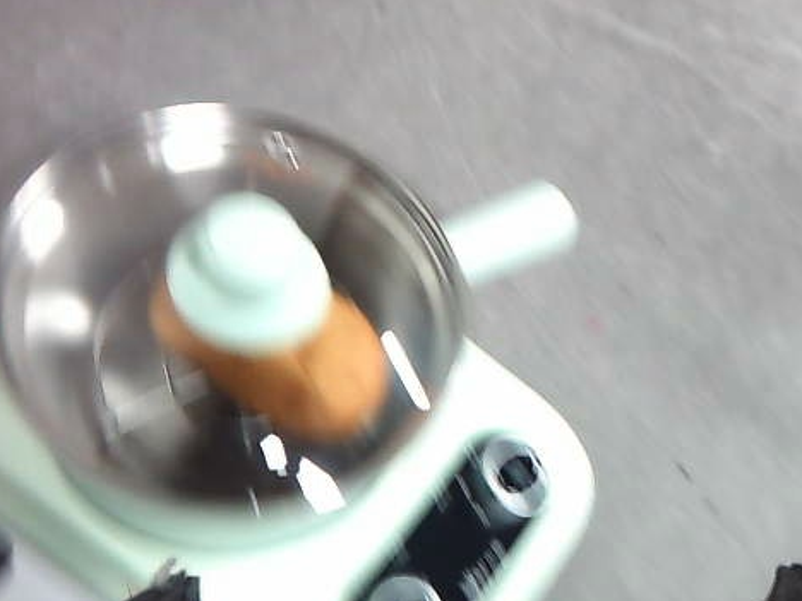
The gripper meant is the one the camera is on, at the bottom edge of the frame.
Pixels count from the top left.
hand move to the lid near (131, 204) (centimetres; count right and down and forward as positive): (-12.7, -4.1, +17.8)
